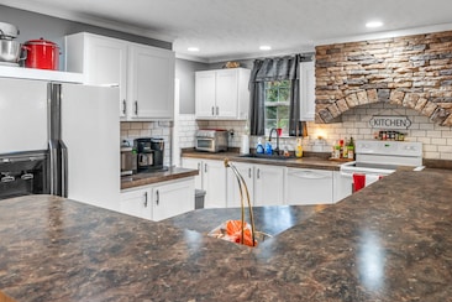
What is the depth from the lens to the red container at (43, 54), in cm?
300.6
